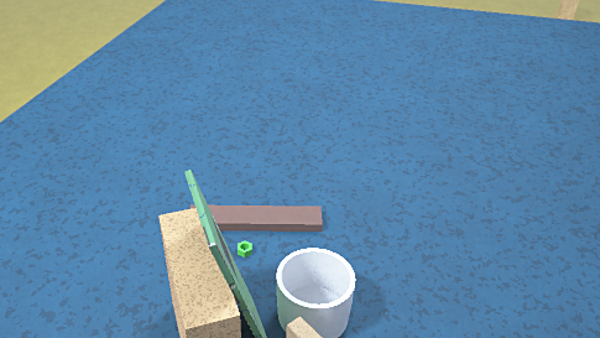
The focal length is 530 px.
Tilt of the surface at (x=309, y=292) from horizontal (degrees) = 2
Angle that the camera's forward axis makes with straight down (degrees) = 53
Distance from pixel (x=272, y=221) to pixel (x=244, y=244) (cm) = 4.8
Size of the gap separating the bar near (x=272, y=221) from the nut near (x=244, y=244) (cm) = 2.5
